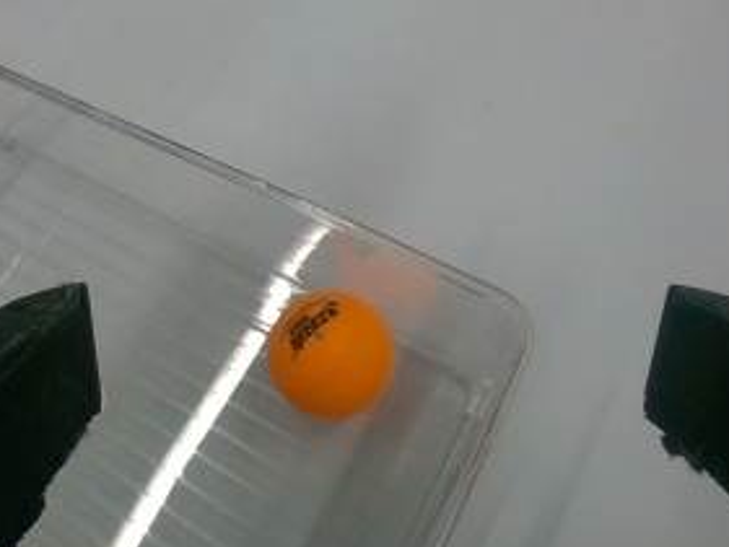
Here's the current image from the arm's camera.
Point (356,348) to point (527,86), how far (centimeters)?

Somewhere around 14.7 cm.

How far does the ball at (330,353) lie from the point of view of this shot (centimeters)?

Estimated at 16.5 cm.

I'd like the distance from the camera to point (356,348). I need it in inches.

It's about 6.6 in away.

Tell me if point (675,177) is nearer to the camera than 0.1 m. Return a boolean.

False

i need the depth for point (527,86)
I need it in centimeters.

24.5 cm or so.

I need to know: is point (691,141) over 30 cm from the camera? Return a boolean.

False

